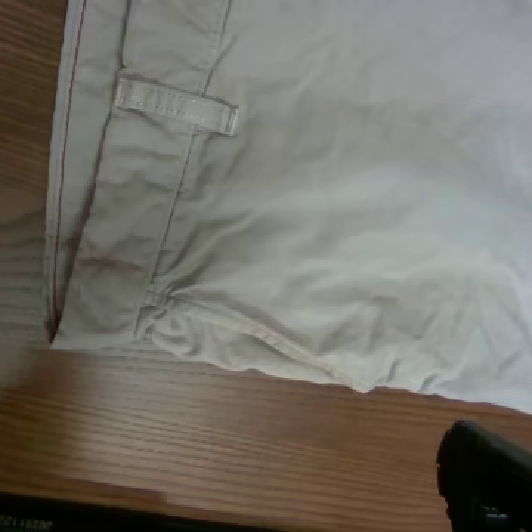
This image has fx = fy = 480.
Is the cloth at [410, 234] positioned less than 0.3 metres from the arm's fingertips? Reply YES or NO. YES.
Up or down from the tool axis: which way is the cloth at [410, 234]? Down.
